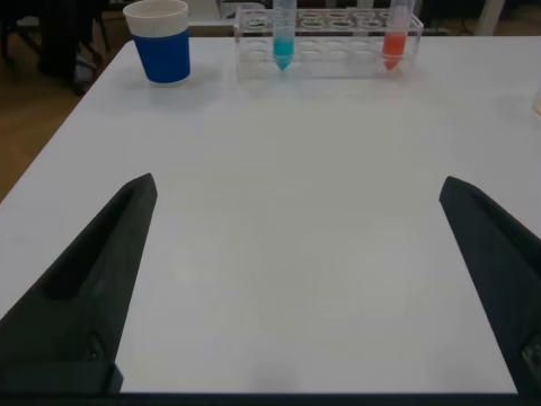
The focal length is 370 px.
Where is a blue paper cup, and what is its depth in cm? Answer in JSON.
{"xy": [157, 17], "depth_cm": 41.2}
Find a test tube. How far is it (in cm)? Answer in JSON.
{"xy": [282, 16], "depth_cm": 44.5}
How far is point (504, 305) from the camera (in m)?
0.09
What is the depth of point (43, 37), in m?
1.96
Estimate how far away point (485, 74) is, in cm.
51.0
